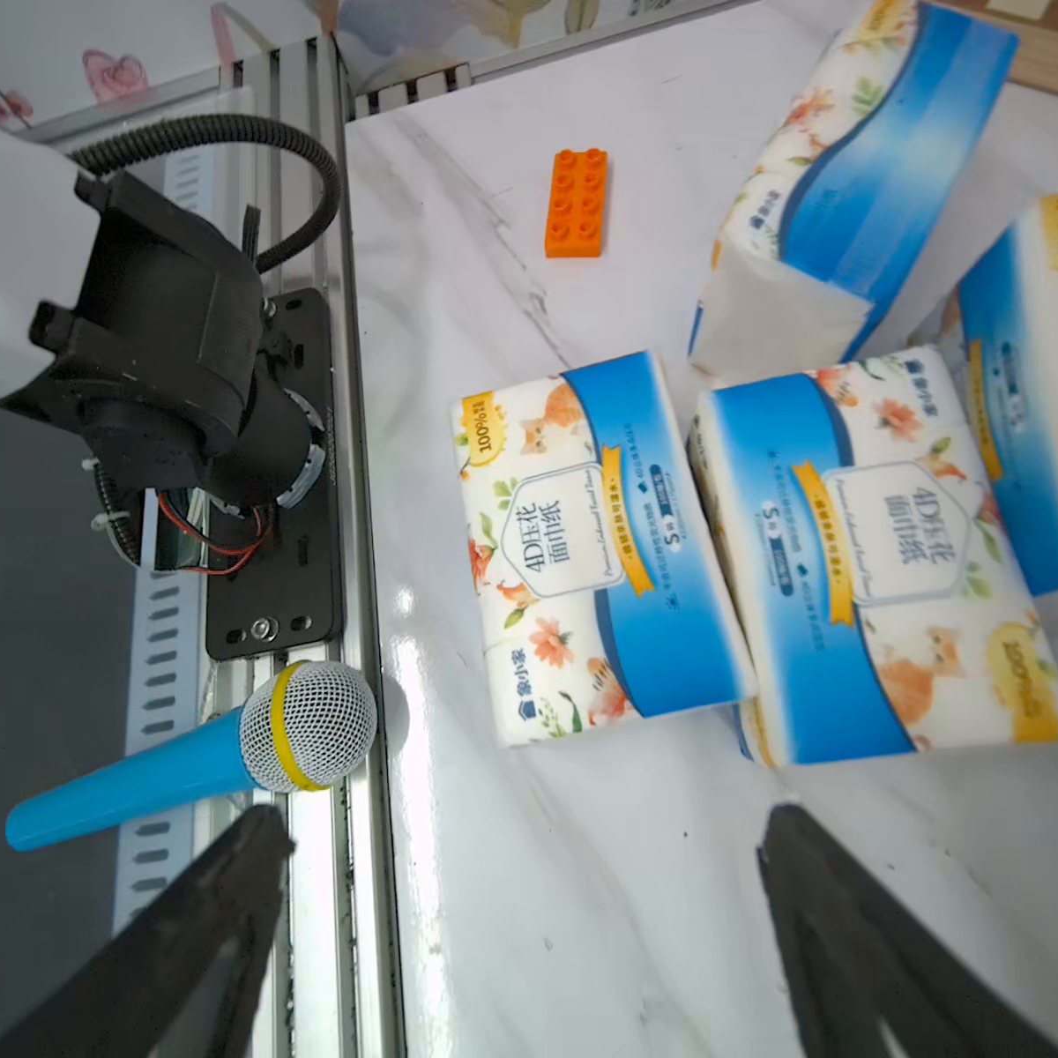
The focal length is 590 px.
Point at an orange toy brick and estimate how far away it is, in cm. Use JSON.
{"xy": [576, 204], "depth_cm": 34.1}
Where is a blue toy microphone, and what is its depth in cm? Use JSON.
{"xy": [207, 761], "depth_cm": 25.3}
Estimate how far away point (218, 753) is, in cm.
25.2
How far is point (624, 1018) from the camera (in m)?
0.230
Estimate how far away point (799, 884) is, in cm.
8.7
